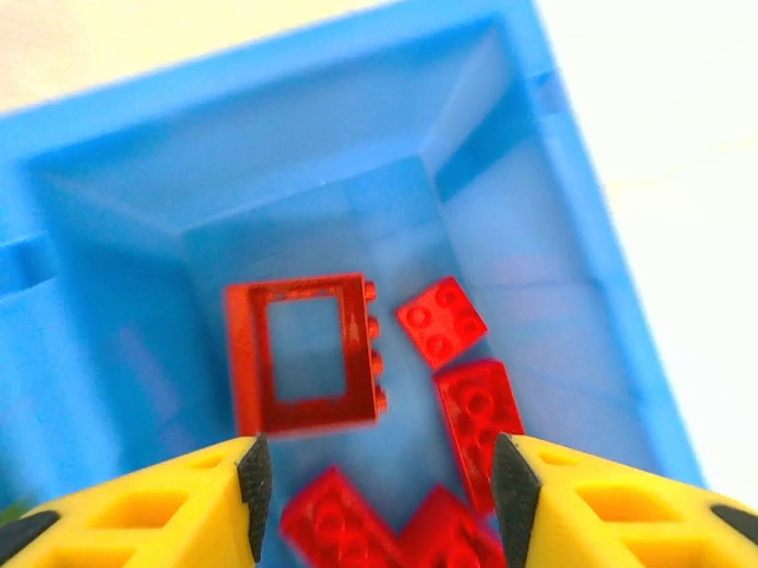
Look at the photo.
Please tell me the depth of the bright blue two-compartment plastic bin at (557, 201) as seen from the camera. around 134 mm
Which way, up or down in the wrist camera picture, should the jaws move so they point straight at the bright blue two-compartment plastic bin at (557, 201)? up
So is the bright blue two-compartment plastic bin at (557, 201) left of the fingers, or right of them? right
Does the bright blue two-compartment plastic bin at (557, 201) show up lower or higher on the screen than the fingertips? higher
